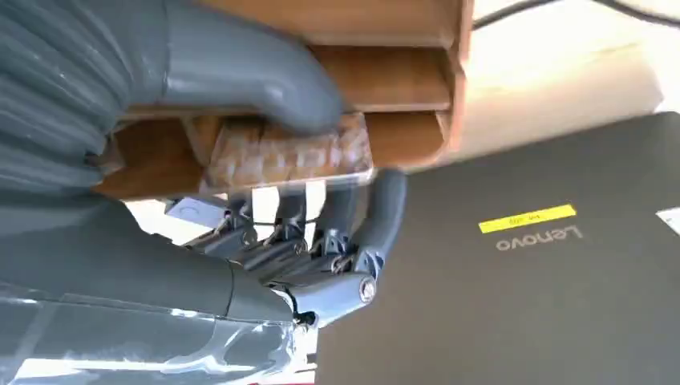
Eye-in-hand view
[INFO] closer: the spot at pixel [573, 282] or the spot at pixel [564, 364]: The spot at pixel [564, 364].
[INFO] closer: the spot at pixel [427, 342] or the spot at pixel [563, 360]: The spot at pixel [563, 360].
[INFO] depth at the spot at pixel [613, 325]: 20.7 cm.
